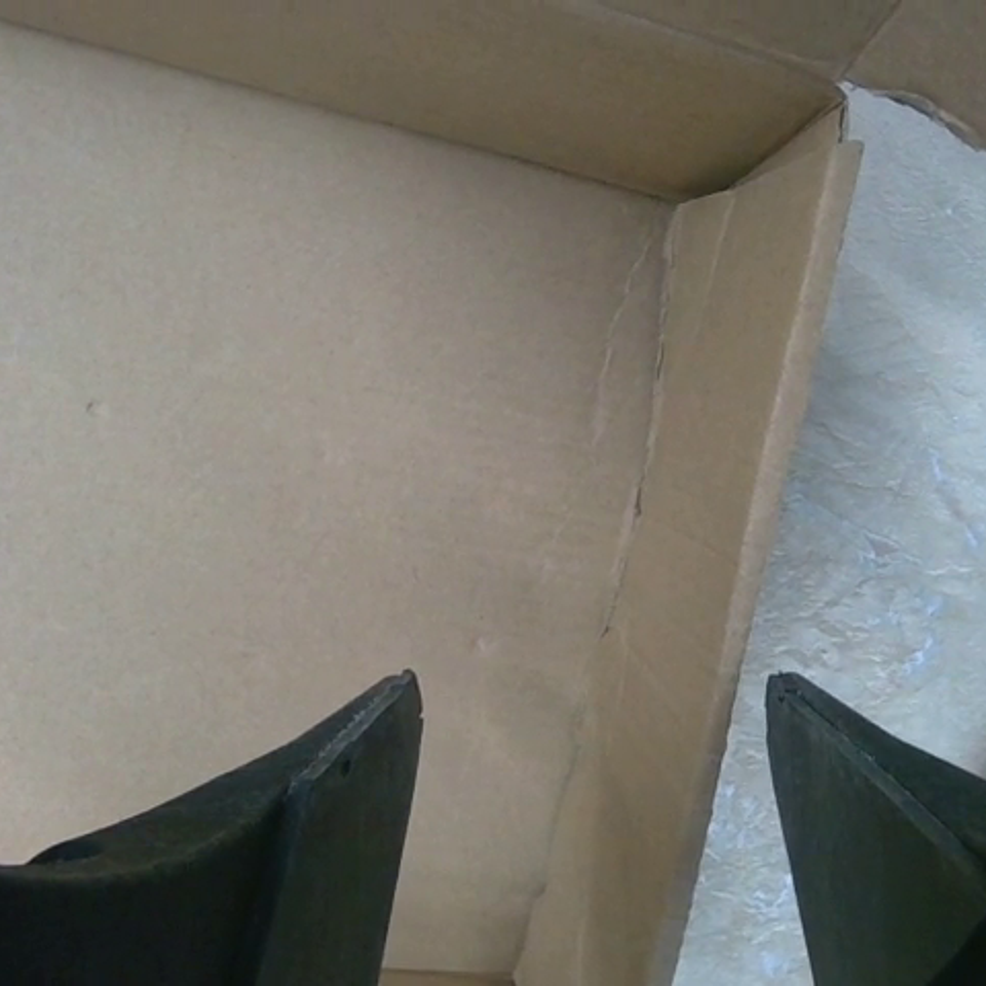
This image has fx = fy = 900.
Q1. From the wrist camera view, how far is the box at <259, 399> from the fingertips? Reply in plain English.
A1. Around 3.9 inches, I'd say.

